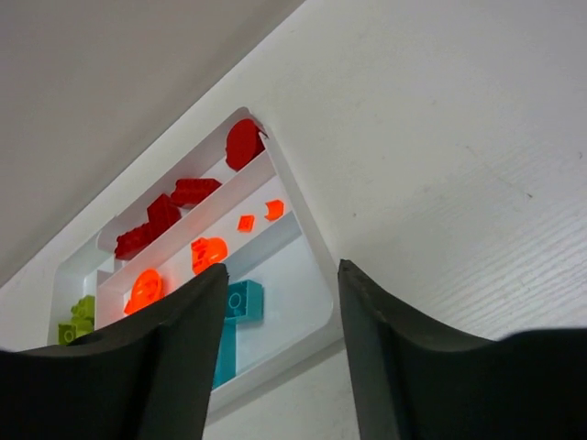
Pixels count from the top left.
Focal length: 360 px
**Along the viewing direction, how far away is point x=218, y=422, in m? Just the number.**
0.298

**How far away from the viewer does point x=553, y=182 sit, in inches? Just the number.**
8.9

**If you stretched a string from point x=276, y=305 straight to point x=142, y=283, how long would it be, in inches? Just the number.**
6.8

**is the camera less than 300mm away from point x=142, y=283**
No.

